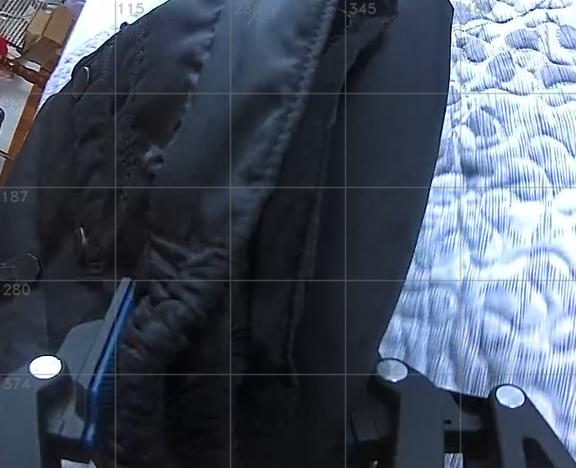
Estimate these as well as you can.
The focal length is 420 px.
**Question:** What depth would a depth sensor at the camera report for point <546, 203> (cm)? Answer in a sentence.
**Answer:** The camera is separated from point <546, 203> by 18 centimeters.

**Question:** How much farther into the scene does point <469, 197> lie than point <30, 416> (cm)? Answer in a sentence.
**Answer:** Taking point <30, 416> as the reference, point <469, 197> is farther away by 15 centimeters.

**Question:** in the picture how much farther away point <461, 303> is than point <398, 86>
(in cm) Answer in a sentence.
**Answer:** Along the optical axis, point <461, 303> is offset behind point <398, 86> by 10 centimeters.

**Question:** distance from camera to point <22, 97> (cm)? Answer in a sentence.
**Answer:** The camera sees point <22, 97> at a depth of 196 centimeters.

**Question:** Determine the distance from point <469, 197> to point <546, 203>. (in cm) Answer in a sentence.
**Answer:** Point <546, 203> lies at a distance from point <469, 197> of about 5 centimeters.

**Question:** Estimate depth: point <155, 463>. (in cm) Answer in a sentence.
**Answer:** The distance from the camera to point <155, 463> is 9 centimeters.

